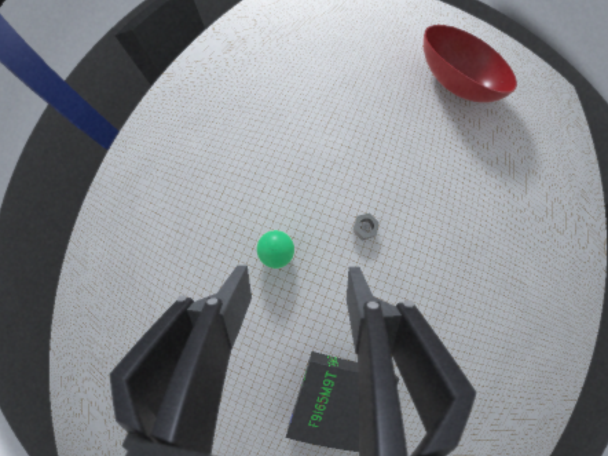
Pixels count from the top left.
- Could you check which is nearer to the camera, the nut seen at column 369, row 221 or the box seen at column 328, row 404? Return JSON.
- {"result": "box"}
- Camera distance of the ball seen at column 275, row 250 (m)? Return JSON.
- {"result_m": 0.233}
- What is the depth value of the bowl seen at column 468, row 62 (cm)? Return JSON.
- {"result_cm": 31.6}
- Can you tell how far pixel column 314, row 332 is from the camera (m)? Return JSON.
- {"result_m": 0.249}
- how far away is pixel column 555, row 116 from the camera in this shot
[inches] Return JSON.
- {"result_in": 12.2}
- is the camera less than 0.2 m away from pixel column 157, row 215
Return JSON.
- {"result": false}
